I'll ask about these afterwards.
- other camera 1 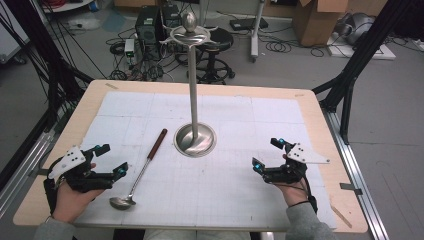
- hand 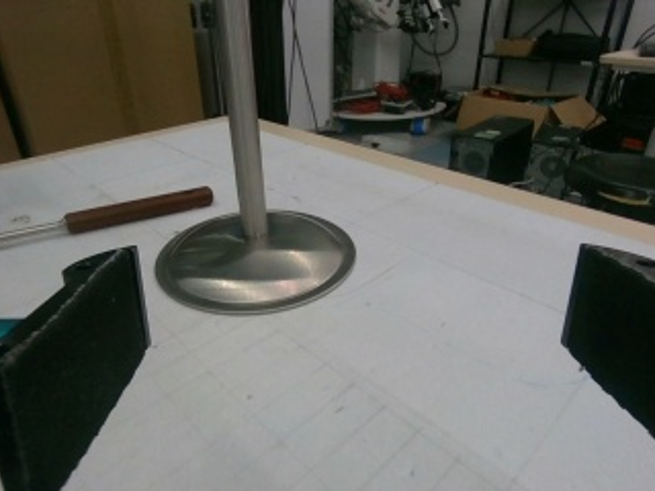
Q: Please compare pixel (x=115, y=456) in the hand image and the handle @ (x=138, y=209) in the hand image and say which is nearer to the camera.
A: Pixel (x=115, y=456) in the hand image
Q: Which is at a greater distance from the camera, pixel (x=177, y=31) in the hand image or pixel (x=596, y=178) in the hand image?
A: Pixel (x=177, y=31) in the hand image
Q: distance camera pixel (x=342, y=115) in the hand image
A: About 2862 mm
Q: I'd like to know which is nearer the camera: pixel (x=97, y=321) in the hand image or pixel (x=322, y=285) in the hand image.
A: Pixel (x=97, y=321) in the hand image
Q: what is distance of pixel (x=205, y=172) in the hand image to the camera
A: About 493 mm
